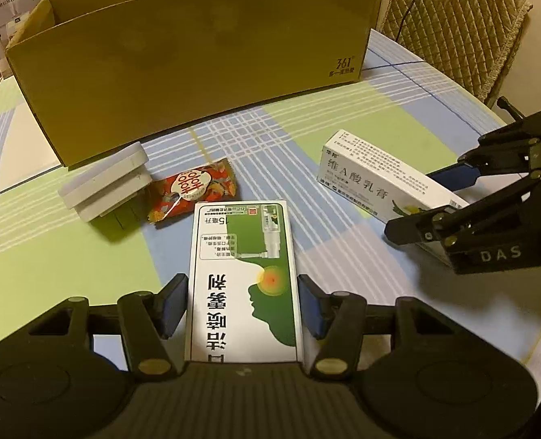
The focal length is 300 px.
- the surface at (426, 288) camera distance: 182 mm
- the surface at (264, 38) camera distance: 222 mm
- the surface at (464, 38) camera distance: 574 mm
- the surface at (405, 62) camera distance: 369 mm
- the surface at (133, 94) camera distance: 206 mm
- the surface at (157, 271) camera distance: 181 mm
